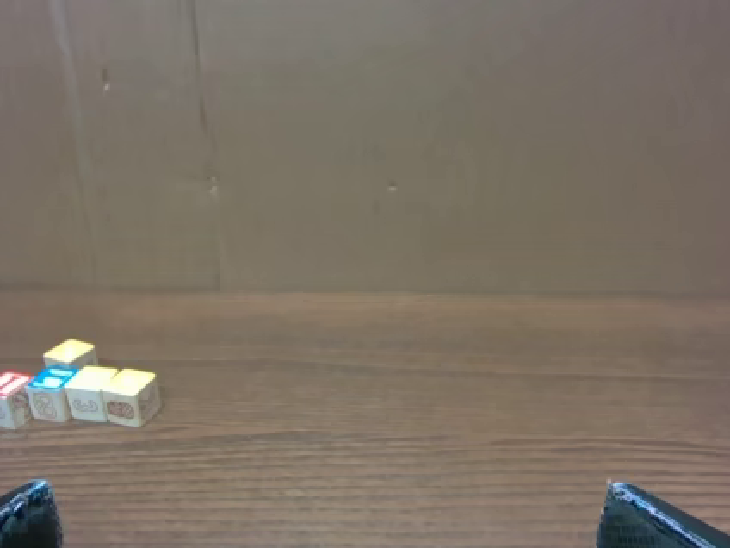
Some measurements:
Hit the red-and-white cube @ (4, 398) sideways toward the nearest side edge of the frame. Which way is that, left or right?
Left.
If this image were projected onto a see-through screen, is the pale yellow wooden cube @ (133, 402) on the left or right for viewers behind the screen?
Right.
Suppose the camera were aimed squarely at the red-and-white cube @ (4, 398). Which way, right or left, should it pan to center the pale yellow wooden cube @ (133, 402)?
Right.
